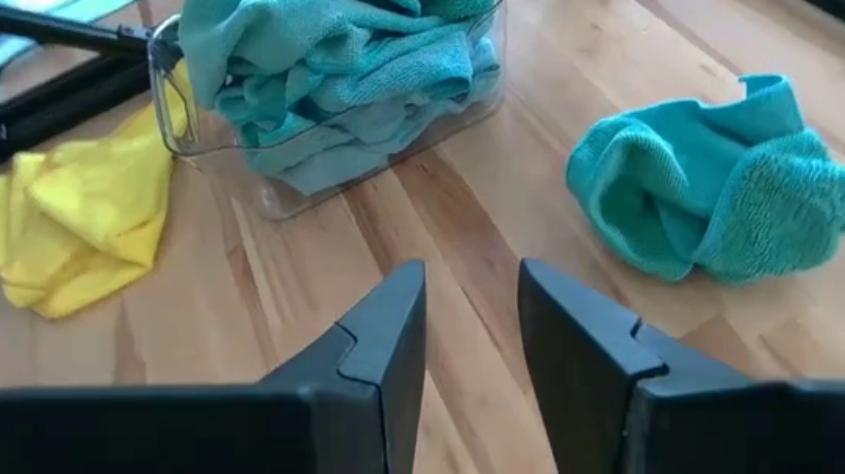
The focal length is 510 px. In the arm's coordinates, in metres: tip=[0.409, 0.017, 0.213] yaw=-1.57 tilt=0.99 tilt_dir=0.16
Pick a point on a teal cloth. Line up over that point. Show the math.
Teal cloth: at (711, 190)
Spot straight below the gripper: (540, 446)
Offset right in the picture ≈ 0.115 m
Offset up in the picture ≈ 0.119 m
Picture right, in the arm's axes = (cos(yaw), sin(yaw)) = (cos(-1.57), sin(-1.57)) = (0.001, -1.000)
Picture up, in the arm's axes = (-sin(yaw), cos(yaw)) = (1.000, 0.001)
Move = offset right * picture right + offset up * picture up = 0.115 * (0.001, -1.000) + 0.119 * (1.000, 0.001) = (0.119, -0.115) m
Target = tip + move = (0.409, 0.017) + (0.119, -0.115) = (0.528, -0.098) m
Distance to move = sqrt(0.119^2 + (-0.115)^2) = 0.165 m
Lined up to begin with (within 0.02 m)? 0.165 >= 0.02, so no
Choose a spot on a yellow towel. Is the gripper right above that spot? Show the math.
Yellow towel: at (68, 215)
Spot straight below the gripper: (540, 446)
Offset right in the picture ≈ -0.360 m
Offset up in the picture ≈ 0.178 m
Picture right, in the arm's axes = (cos(yaw), sin(yaw)) = (cos(-1.57), sin(-1.57)) = (0.001, -1.000)
Picture up, in the arm's axes = (-sin(yaw), cos(yaw)) = (1.000, 0.001)
Move = offset right * picture right + offset up * picture up = -0.360 * (0.001, -1.000) + 0.178 * (1.000, 0.001) = (0.178, 0.360) m
Target = tip + move = (0.409, 0.017) + (0.178, 0.360) = (0.587, 0.377) m
Distance to move = sqrt(0.178^2 + 0.360^2) = 0.402 m
Lined up (within 0.02 m)? 0.402 >= 0.02, so no
